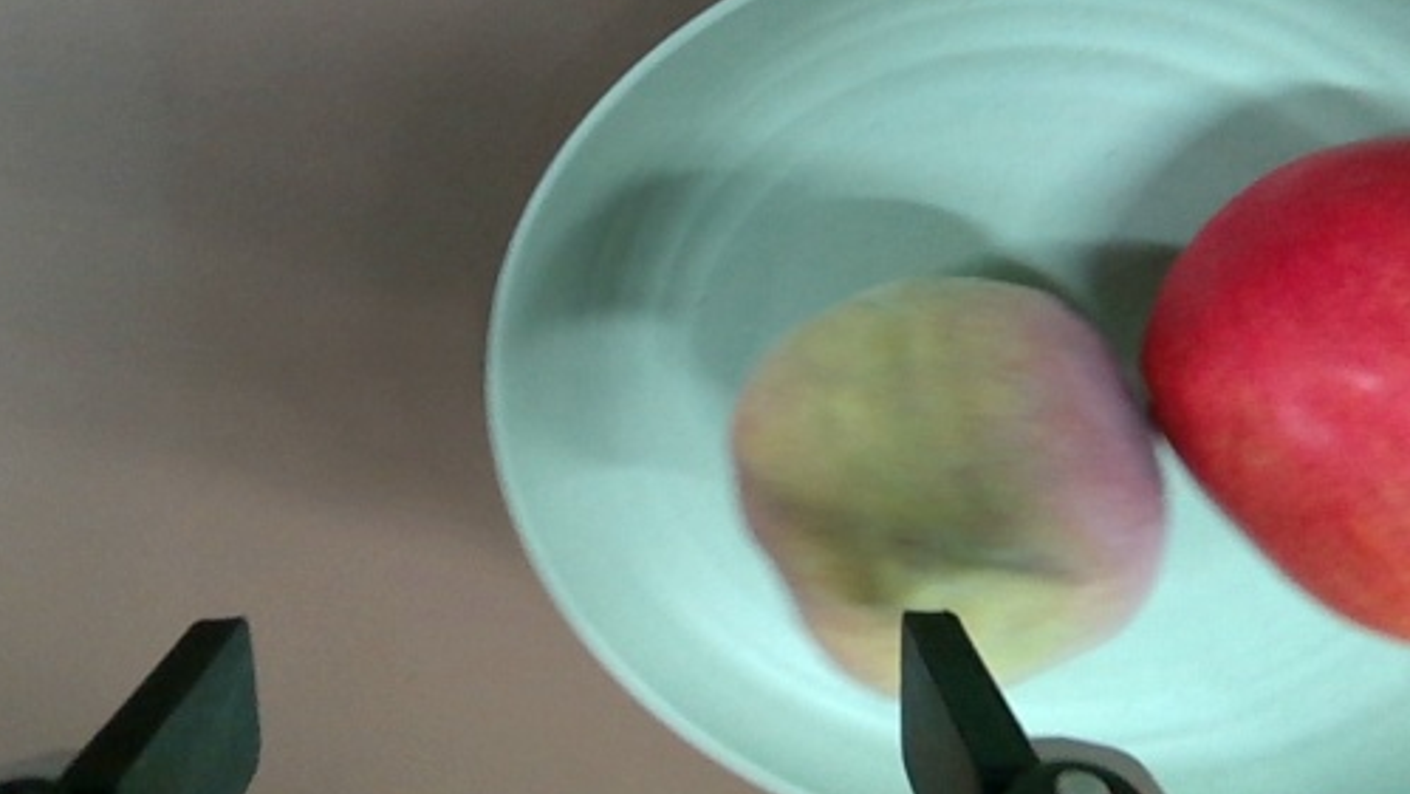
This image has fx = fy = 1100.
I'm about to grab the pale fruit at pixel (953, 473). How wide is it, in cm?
approximately 6.5 centimetres
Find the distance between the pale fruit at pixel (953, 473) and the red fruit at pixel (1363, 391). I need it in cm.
approximately 5.8 centimetres
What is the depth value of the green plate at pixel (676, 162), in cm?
approximately 22.1 centimetres
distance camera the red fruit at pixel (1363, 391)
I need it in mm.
approximately 153 millimetres
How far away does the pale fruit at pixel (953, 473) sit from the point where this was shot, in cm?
approximately 16.5 centimetres
